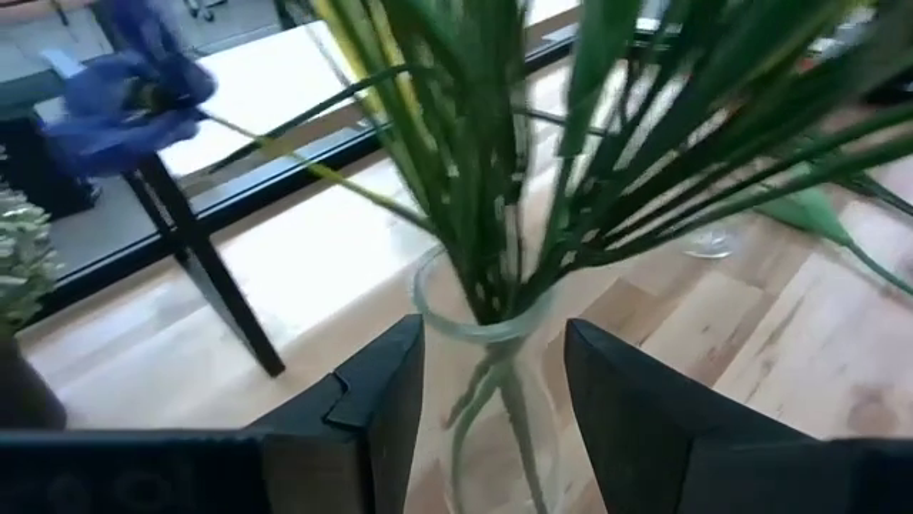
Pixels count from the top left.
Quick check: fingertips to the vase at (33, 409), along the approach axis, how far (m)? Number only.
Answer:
0.124
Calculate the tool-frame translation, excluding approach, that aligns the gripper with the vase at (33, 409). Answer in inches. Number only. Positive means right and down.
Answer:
(-10.2, 4.6)
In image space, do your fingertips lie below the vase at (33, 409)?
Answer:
no
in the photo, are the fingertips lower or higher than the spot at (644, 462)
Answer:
higher
